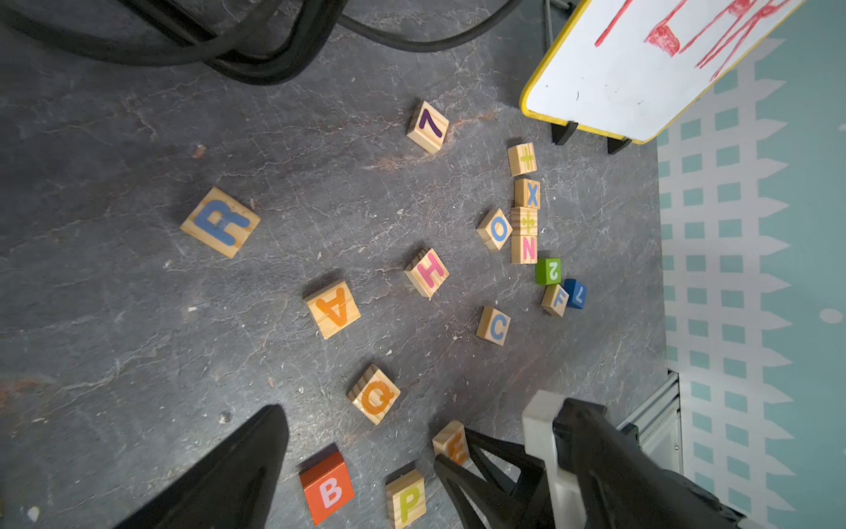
From what the wrist cam shows, up or down to be dead-on the block at x=221, y=223?
up
gripper has to go right for the block at x=221, y=223? Write 1 for yes and 0 for no.
0
Teleop check — nudging the hand 6 cm forward, would it still be short of the block at x=221, y=223? Write 1 for yes and 0 for no.
1
